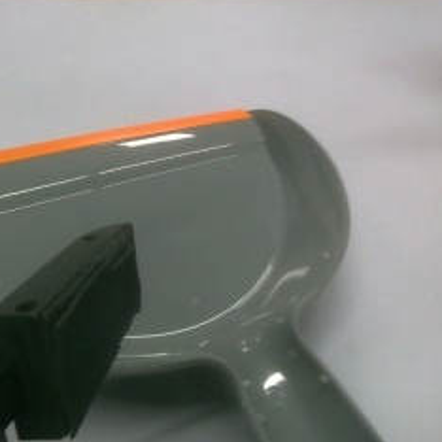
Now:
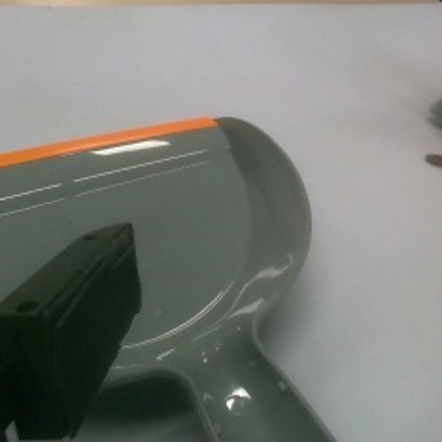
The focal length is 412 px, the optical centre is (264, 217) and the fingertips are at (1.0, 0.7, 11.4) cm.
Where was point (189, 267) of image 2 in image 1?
[223, 258]
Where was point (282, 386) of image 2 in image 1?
[324, 379]
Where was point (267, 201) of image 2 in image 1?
[302, 194]
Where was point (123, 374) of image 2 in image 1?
[168, 361]
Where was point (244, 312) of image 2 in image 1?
[285, 303]
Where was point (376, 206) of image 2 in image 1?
[412, 203]
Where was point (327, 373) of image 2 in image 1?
[363, 368]
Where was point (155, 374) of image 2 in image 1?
[196, 361]
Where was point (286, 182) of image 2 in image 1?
[320, 176]
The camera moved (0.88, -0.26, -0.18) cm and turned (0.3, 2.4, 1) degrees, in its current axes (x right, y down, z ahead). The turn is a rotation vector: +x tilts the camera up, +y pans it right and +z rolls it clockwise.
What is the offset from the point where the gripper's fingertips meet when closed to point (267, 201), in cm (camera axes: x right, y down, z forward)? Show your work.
Match in image 1: (302, 194)
Lens distortion: small
With the camera's turn undone = (302, 194) rotated by (-0.3, -2.4, -1) degrees = (284, 196)
Parallax in x = 284 - 267 = 17 px
Pixels from centre = 284 - 264 = 20 px
Depth = (focal length × move right - pixels from centre × move ahead) / parallax = (412 × 0.88 - 20 × (-0.18)) / 17 = (362.56 - (-3.6)) / 17 = 366.16 / 17 = 21.5 cm
Right of the camera = (x - centre x) × depth / focal length = (267 - 264) × 21.5 / 412 = 0.2 cm
Down from the camera = (y - centre y) × depth / focal length = (201 - 217) × 21.5 / 412 = -0.8 cm
From the fingertips = (right, down, depth) - fingertips = (0.2, -0.8, 21.5) - (1.0, 0.7, 11.4) = (-0.8, -1.5, 10.1) cm
Between the fingers? no
